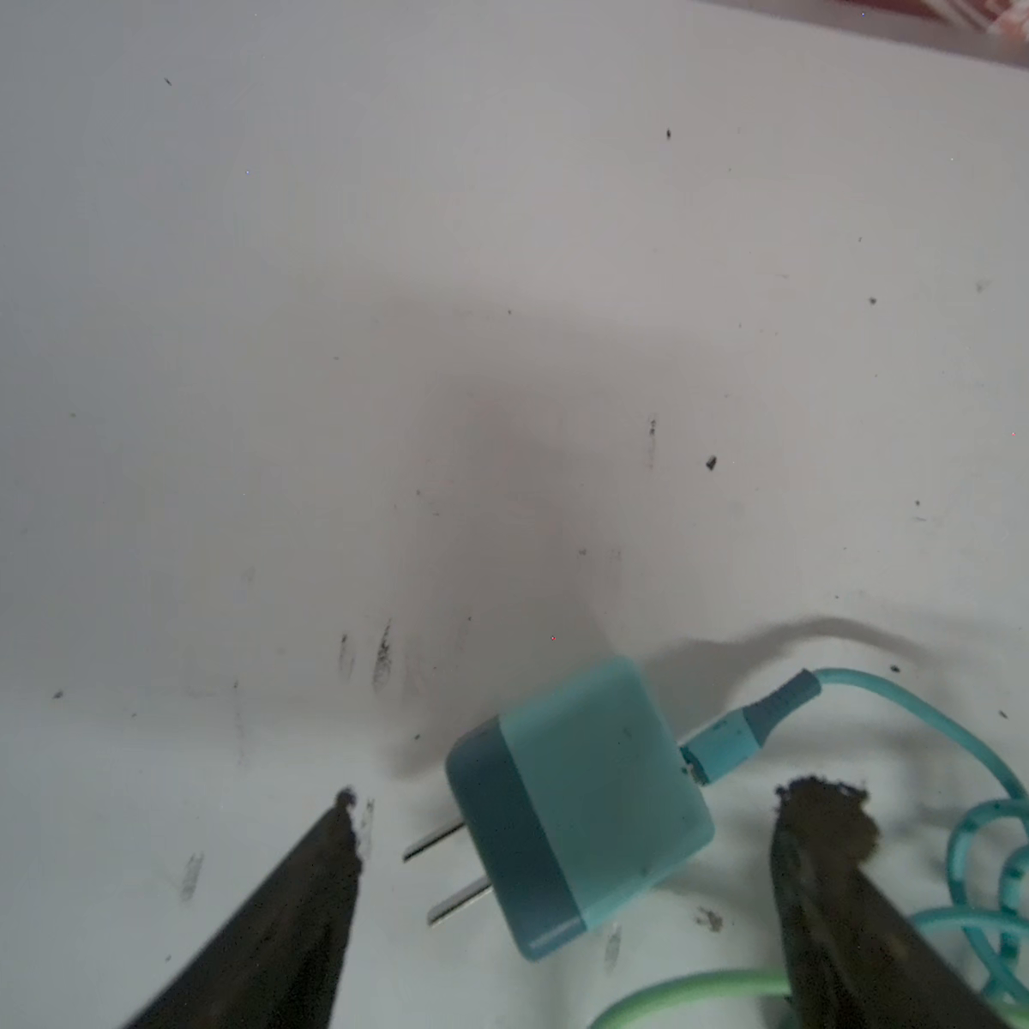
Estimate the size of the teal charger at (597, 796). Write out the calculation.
Actual size ≈ 4.6 cm
Endpoints: (479, 857), (682, 753)
Size in the image = √((682 - 479)² + (857 - 753)²) = 228 px
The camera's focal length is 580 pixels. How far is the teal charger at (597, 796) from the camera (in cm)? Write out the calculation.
Depth = focal length × actual size / size in the image = 580 × 4.6 / 228 = 11.7 cm
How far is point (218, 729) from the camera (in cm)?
14.1
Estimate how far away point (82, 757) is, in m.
0.138
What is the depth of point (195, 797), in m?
0.138
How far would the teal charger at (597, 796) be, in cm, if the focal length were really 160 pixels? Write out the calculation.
Depth = focal length × actual size / size in the image = 160 × 4.6 / 228 = 3.2 cm
